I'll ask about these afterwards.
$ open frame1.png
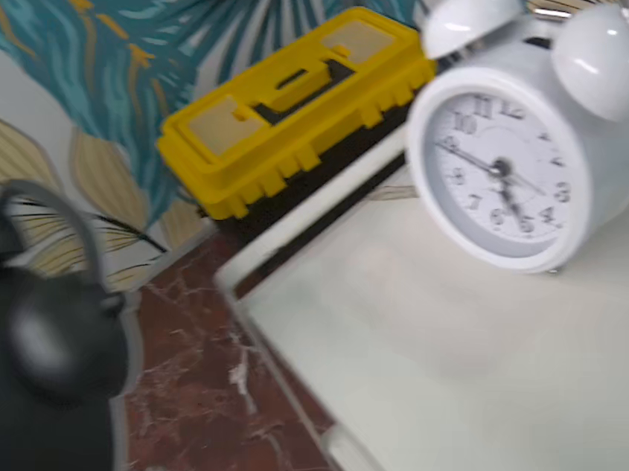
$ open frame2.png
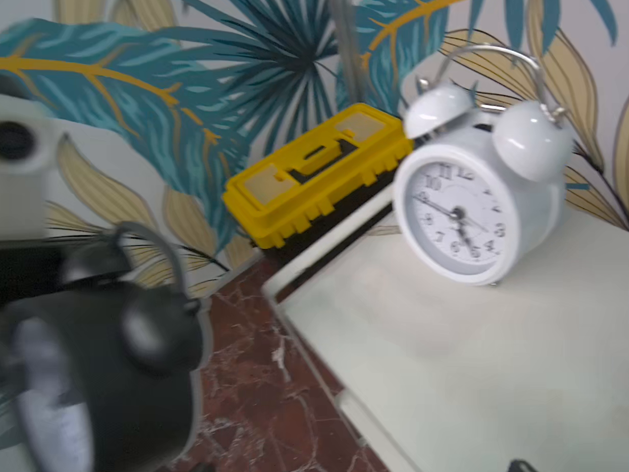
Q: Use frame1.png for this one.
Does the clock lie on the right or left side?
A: Right.
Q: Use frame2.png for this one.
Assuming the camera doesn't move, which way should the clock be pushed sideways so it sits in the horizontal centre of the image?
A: Left.
